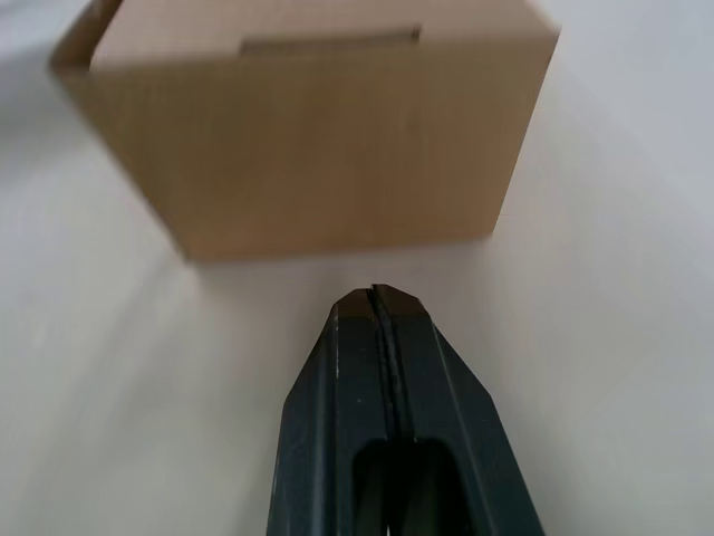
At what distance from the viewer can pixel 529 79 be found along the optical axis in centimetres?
7.6

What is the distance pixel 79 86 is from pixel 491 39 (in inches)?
2.69

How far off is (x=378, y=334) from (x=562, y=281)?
5.7cm

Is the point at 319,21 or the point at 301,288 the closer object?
the point at 319,21

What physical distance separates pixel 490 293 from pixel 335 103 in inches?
2.18

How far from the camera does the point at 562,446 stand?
8.0 cm

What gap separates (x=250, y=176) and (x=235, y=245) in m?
0.02

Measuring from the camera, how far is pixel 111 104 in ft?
0.25

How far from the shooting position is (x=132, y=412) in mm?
90

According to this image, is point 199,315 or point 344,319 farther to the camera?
point 199,315

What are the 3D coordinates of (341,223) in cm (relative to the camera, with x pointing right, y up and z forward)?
(-0.2, 0.9, 10.3)

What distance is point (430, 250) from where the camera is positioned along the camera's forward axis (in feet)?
0.37

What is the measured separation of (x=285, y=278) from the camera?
0.357 feet

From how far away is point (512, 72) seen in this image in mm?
75

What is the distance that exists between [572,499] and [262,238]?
3.21 inches

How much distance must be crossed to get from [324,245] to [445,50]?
0.174 ft

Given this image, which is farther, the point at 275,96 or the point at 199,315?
the point at 199,315

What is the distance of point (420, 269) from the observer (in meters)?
0.11

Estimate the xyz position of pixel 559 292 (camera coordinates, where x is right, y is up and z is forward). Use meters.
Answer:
(0.048, -0.006, 0.101)

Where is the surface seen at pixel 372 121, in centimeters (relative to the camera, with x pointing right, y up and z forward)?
(0.4, 2.6, 8.1)

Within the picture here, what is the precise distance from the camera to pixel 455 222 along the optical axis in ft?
0.35
